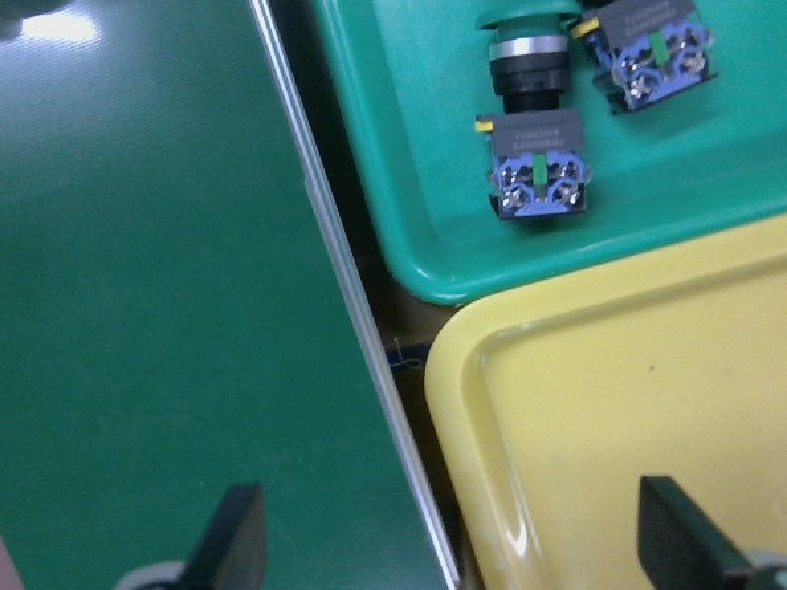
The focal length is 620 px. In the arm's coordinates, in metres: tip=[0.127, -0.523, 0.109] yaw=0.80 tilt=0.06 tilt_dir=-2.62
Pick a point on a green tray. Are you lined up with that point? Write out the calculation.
Green tray: pixel (724, 155)
Spot straight below the gripper: (444, 399)
Error right in the picture ≈ 0.115 m
Error up in the picture ≈ 0.093 m
Picture right, in the arm's axes = (cos(yaw), sin(yaw)) = (cos(0.80), sin(0.80)) = (0.697, 0.717)
Picture up, in the arm's axes = (-sin(yaw), cos(yaw)) = (-0.717, 0.697)
Move = error right · picture right + error up · picture up = 0.115 · (0.697, 0.717) + 0.093 · (-0.717, 0.697) = (0.013, 0.147) m
Goal = tip + move = (0.127, -0.523) + (0.013, 0.147) = (0.140, -0.376) m
Length of the move = √(0.013² + 0.147²) = 0.148 m
Lined up (within 0.02 m)? 0.148 ≥ 0.02, so no
